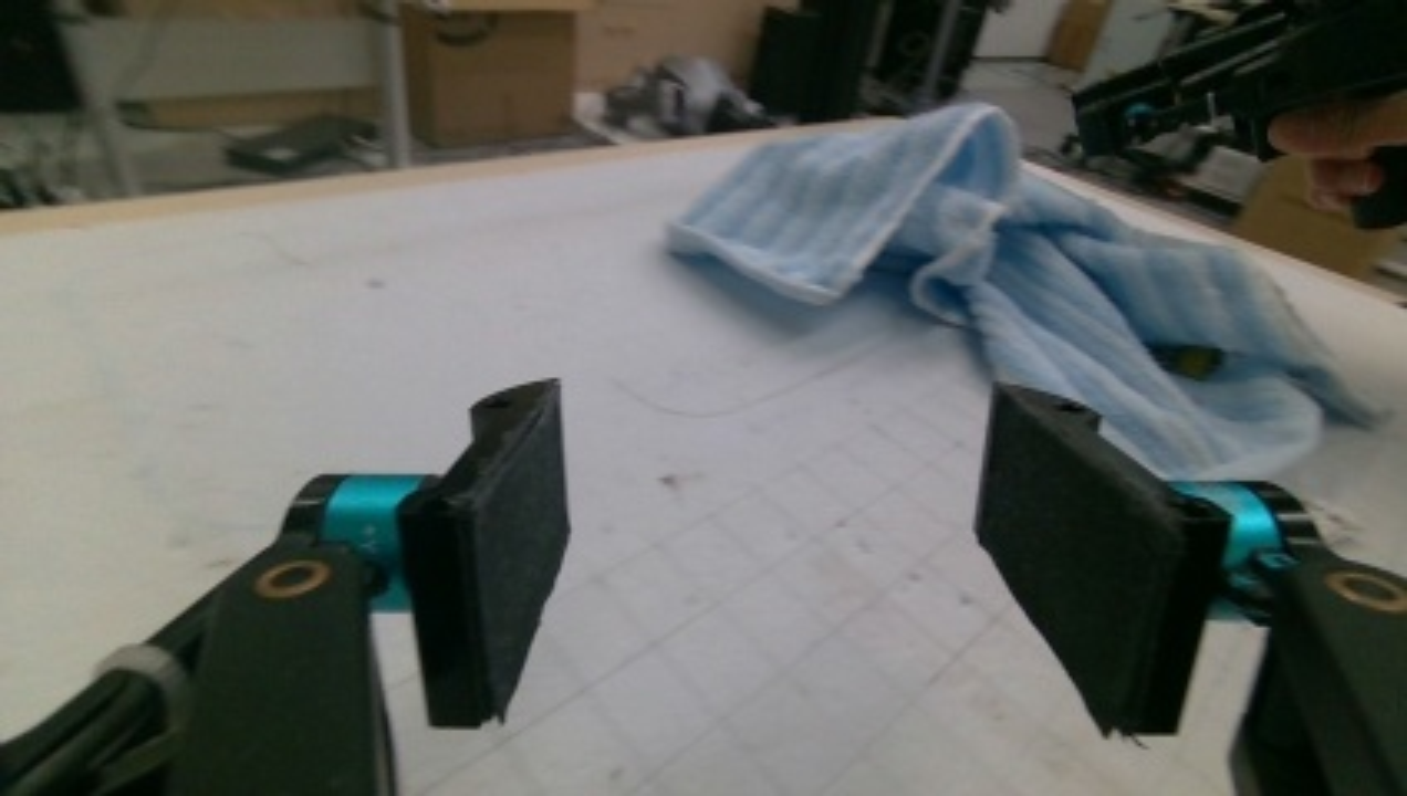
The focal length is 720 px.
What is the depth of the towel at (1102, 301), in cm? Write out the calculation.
Physical size ~ 29.6 cm
Edges: (765, 147), (1368, 423)
Size in pixels = sqrt((1368 - 765)**2 + (423 - 147)**2) = 663 px
Depth = focal length * physical size / size in pixels = 720 * 29.6 / 663 = 32.1 cm
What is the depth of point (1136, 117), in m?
0.33
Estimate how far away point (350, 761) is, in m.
0.05
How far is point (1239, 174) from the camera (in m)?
2.79
